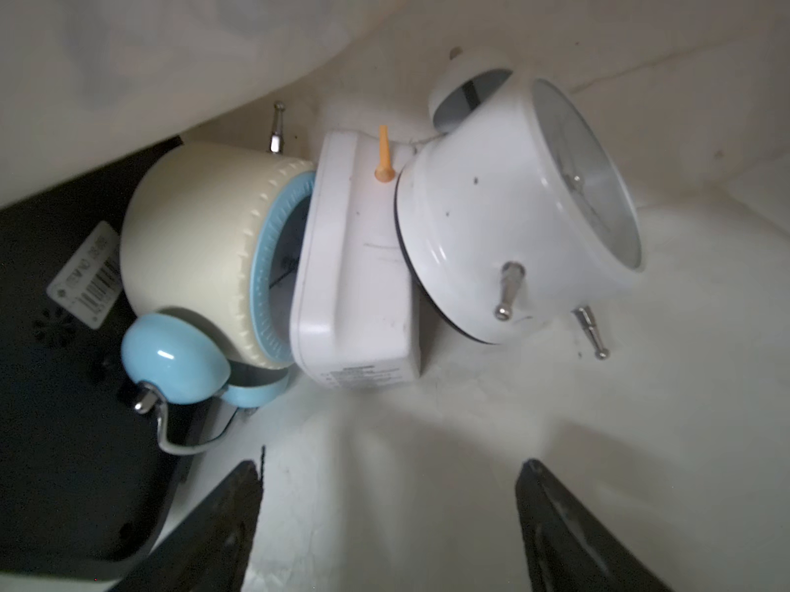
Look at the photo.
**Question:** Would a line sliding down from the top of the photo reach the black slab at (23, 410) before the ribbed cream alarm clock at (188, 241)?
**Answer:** No

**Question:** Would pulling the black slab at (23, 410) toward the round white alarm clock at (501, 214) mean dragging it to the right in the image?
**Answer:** Yes

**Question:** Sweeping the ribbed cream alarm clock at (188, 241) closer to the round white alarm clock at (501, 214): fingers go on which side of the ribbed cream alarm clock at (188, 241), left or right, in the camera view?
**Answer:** Left

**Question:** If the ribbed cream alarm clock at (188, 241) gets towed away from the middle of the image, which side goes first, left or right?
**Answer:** Left

